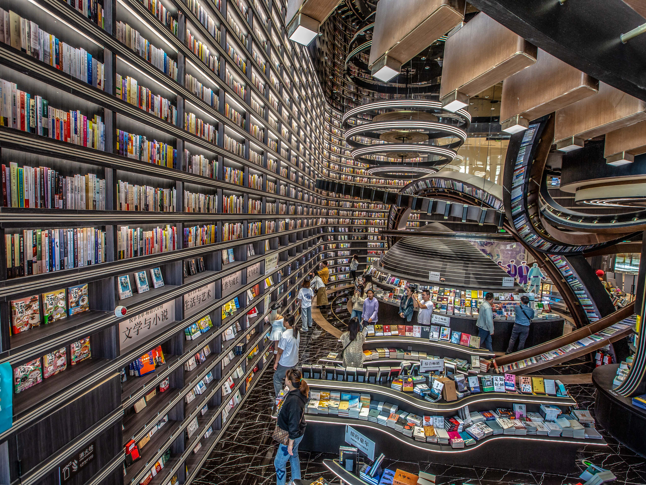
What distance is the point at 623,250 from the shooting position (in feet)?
22.2

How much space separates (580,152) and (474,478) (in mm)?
4482

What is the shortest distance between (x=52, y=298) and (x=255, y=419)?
3.54 m

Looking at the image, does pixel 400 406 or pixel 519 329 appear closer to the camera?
pixel 400 406

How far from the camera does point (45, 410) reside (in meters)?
2.06

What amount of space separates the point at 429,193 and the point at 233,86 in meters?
7.56

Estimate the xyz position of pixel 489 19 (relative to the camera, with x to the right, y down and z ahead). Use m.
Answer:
(0.58, -0.78, 1.11)

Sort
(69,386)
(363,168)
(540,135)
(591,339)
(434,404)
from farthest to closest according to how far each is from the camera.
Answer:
(363,168) → (591,339) → (434,404) → (540,135) → (69,386)

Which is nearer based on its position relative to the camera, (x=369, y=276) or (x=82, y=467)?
(x=82, y=467)

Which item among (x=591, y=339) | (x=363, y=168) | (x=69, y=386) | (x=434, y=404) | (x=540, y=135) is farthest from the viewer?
(x=363, y=168)

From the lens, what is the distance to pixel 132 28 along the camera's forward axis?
9.50 ft

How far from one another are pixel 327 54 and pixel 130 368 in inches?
546

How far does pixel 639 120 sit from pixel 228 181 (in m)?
4.27

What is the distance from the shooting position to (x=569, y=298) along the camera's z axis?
7.33 m

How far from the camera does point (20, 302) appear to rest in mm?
2134

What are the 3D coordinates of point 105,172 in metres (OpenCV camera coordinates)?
(-1.64, -0.53, 2.54)

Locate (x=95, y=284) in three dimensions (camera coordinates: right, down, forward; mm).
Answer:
(-1753, 327, 2599)

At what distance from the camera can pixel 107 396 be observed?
253cm

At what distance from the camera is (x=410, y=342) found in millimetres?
6231

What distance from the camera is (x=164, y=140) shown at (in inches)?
138

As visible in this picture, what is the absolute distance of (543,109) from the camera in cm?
130

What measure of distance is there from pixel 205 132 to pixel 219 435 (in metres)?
3.92

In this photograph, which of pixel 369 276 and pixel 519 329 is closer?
pixel 519 329
